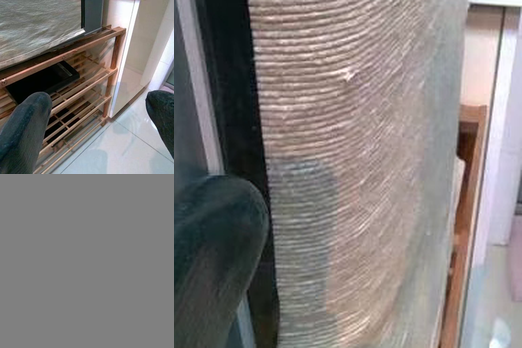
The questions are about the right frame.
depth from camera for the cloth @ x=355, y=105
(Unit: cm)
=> It's roughly 13.5 cm from the lens.
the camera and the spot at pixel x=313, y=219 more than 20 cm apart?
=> no
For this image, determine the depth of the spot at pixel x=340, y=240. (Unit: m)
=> Around 0.154 m.
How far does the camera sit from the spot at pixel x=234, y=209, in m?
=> Close to 0.093 m.
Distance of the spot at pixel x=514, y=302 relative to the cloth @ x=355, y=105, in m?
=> Just about 1.154 m.
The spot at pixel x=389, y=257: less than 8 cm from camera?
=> no
